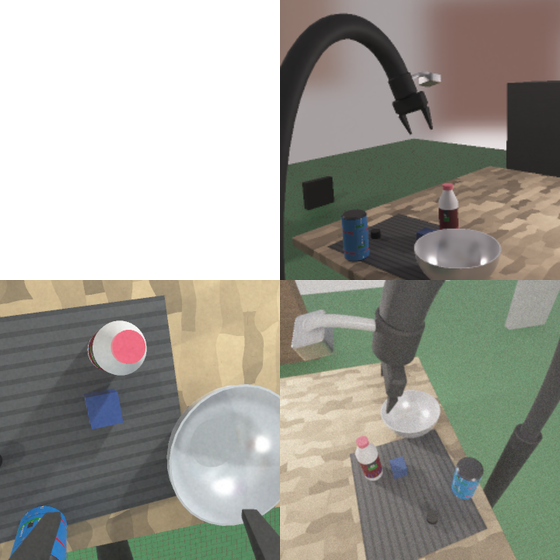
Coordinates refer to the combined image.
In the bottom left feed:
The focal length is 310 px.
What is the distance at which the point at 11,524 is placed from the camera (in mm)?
454

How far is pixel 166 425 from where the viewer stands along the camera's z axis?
0.476 metres

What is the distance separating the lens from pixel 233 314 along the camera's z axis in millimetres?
466

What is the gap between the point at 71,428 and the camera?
1.463ft

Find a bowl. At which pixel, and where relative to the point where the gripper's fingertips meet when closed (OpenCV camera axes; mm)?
[234,453], offset (149, 14, 369)

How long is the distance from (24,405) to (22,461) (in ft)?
0.259

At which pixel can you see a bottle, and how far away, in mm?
[121,348], 278 mm

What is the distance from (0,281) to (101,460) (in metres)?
0.268

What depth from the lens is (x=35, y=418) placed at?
0.433m

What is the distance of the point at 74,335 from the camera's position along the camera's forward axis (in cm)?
42.3

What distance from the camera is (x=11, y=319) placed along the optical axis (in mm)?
403

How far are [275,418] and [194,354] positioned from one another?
0.155 meters

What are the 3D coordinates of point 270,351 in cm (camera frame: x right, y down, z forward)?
(20.6, -10.9, 49.1)

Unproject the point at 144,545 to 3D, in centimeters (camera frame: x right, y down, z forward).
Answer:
(1.9, 55.0, 137.2)

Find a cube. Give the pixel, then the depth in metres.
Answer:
[103,408], 0.408 metres

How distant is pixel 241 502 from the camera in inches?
18.72

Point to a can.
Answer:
[32, 520]
